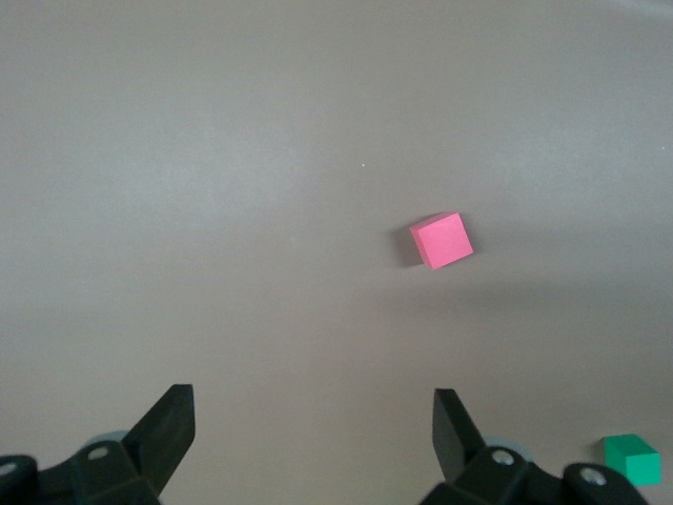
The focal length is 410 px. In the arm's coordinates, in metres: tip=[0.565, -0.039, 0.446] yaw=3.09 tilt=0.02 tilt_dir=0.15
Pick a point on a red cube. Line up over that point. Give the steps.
Red cube: at (442, 239)
Spot straight below the gripper: (338, 271)
Offset right in the image ≈ 0.142 m
Offset up in the image ≈ 0.048 m
Image right, in the arm's axes = (cos(yaw), sin(yaw)) = (cos(3.09), sin(3.09)) = (-0.999, 0.052)
Image up, in the arm's axes = (-sin(yaw), cos(yaw)) = (-0.052, -0.999)
Move = offset right × image right + offset up × image up = 0.142 × (-0.999, 0.052) + 0.048 × (-0.052, -0.999) = (-0.144, -0.041) m
Goal = tip + move = (0.565, -0.039) + (-0.144, -0.041) = (0.421, -0.080) m
Length of the move = √((-0.144)² + (-0.041)²) = 0.150 m
Lined up already (within 0.02 m)? 0.150 ≥ 0.02, so no
